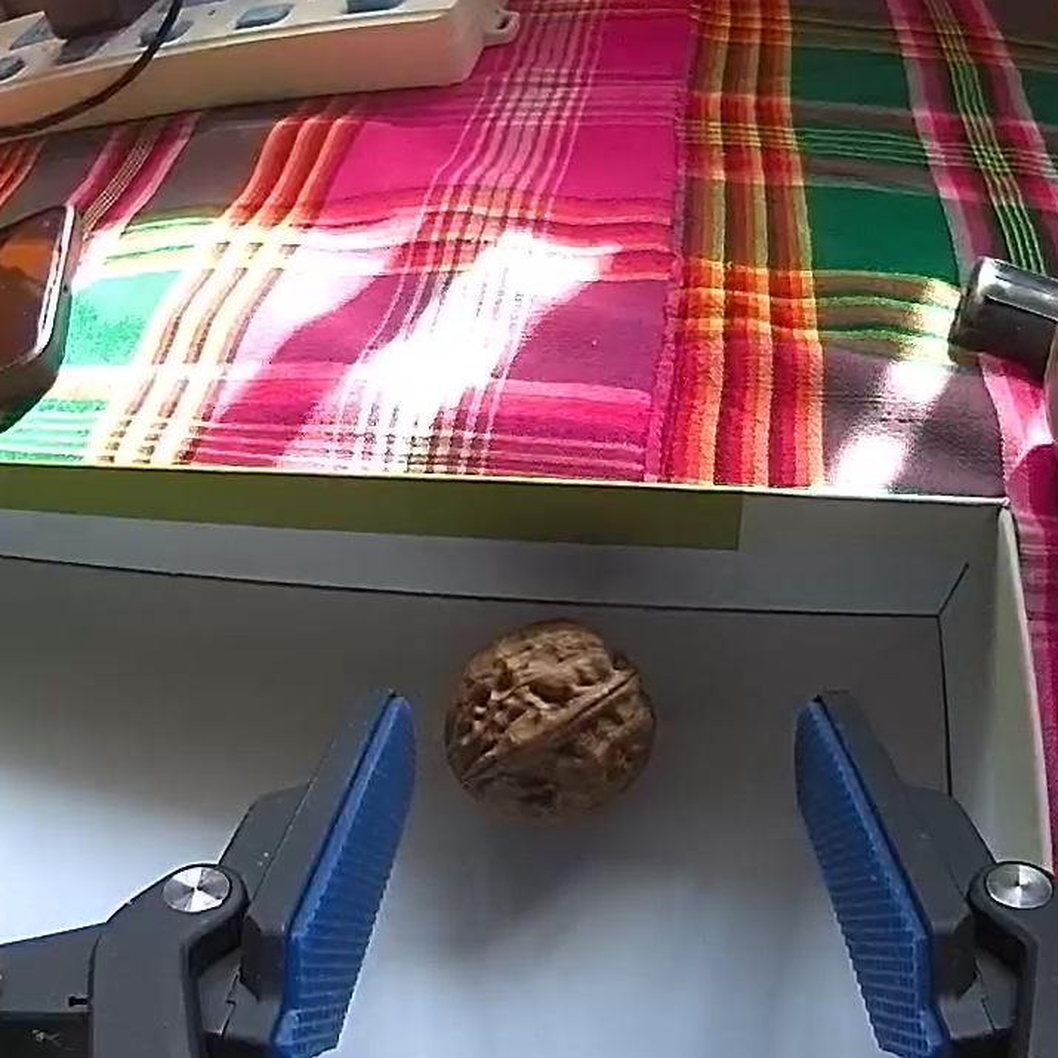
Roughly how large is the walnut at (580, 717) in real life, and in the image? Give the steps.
Physical size ~ 2.8 cm
Edges: (447, 717), (654, 717)
Size in the image = 654 - 447 = 207 px
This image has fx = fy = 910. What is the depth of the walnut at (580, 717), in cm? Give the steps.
Distance = focal length * physical size / size in the image = 910 * 2.8 / 207 = 12.3 cm
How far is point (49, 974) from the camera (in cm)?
6.6
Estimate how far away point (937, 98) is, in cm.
24.3
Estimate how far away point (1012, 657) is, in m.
0.107
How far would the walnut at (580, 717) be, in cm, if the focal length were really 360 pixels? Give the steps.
Distance = focal length * physical size / size in the image = 360 * 2.8 / 207 = 4.9 cm
